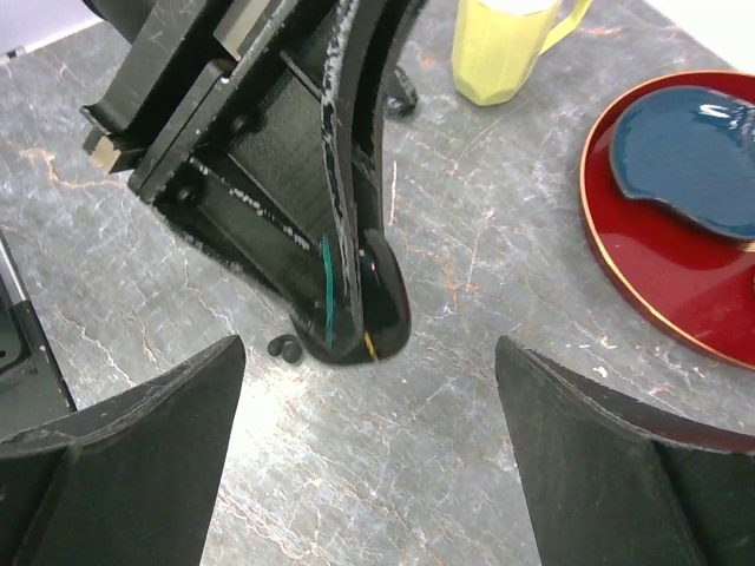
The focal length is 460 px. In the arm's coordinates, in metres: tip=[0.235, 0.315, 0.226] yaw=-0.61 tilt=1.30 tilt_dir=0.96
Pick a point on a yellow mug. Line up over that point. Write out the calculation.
Yellow mug: at (501, 35)
Going straight down, the gripper lands at: (369, 362)
Gap right in the image ≈ 0.108 m
Gap up in the image ≈ 0.295 m
Image right, in the arm's axes = (cos(yaw), sin(yaw)) = (cos(-0.61), sin(-0.61)) = (0.820, -0.573)
Image up, in the arm's axes = (-sin(yaw), cos(yaw)) = (0.573, 0.820)
Move = gap right × image right + gap up × image up = 0.108 × (0.820, -0.573) + 0.295 × (0.573, 0.820) = (0.258, 0.180) m
Goal = tip + move = (0.235, 0.315) + (0.258, 0.180) = (0.493, 0.495) m
Distance to move = √(0.258² + 0.180²) = 0.315 m
Lined up before the move (within 0.02 m)? 0.315 ≥ 0.02, so no
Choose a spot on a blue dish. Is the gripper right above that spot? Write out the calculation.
Blue dish: at (682, 144)
Going straight down, the gripper lands at: (369, 362)
Gap right in the image ≈ 0.286 m
Gap up in the image ≈ 0.244 m
Image right, in the arm's axes = (cos(yaw), sin(yaw)) = (cos(-0.61), sin(-0.61)) = (0.820, -0.573)
Image up, in the arm's axes = (-sin(yaw), cos(yaw)) = (0.573, 0.820)
Move = gap right × image right + gap up × image up = 0.286 × (0.820, -0.573) + 0.244 × (0.573, 0.820) = (0.374, 0.036) m
Goal = tip + move = (0.235, 0.315) + (0.374, 0.036) = (0.609, 0.351) m
Distance to move = √(0.374² + 0.036²) = 0.376 m
Lined up (within 0.02 m)? 0.376 ≥ 0.02, so no
